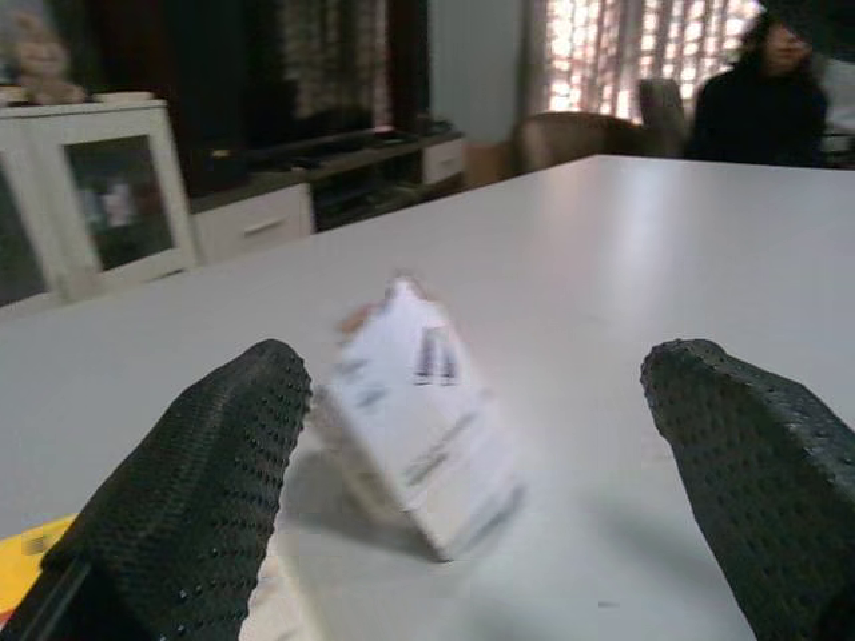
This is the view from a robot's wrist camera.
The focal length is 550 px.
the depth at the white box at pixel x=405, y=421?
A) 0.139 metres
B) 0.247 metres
B
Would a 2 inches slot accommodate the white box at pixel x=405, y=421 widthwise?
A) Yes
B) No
B
